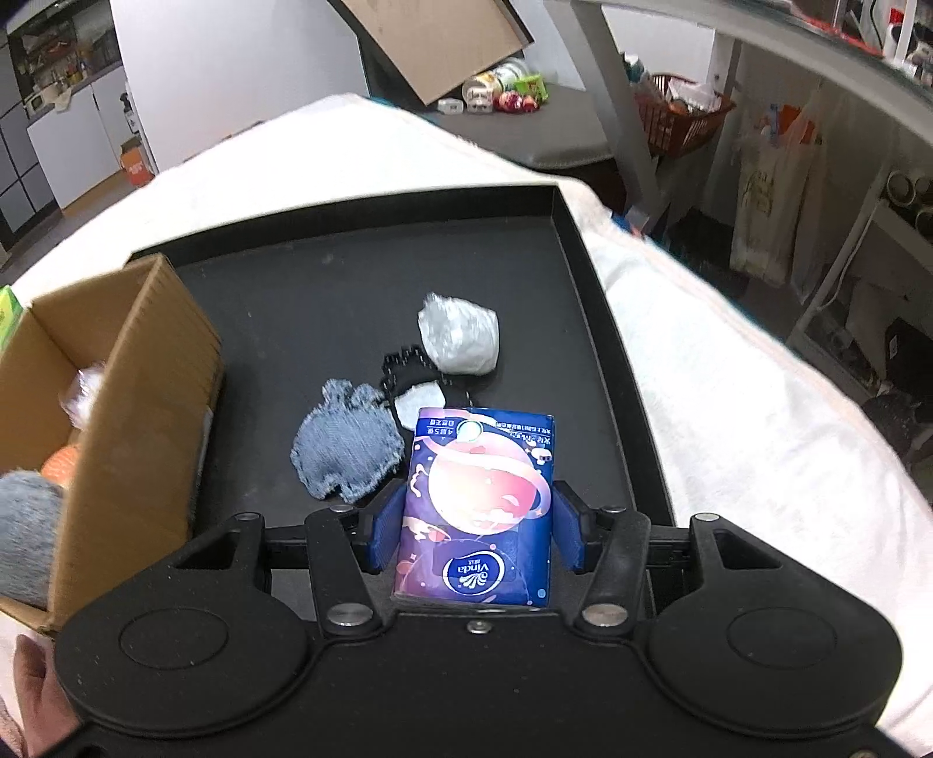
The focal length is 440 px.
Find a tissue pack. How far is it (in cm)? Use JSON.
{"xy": [474, 540], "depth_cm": 11.7}
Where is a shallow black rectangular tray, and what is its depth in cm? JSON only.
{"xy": [306, 295], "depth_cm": 30.0}
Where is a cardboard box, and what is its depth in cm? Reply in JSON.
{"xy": [134, 319], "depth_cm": 15.8}
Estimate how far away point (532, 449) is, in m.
0.13
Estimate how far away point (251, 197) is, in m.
0.43
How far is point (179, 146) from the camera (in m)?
1.08
